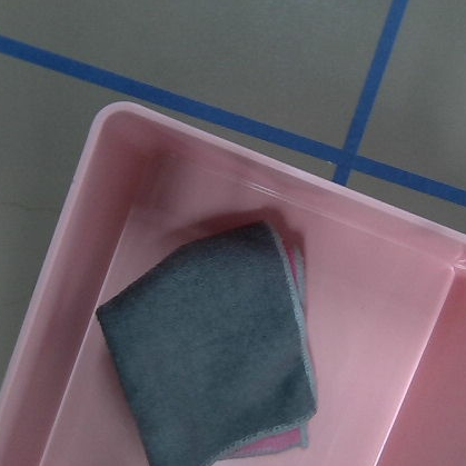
the folded grey cloth depth value (m) = 0.330
estimated width of the folded grey cloth (m) = 0.119
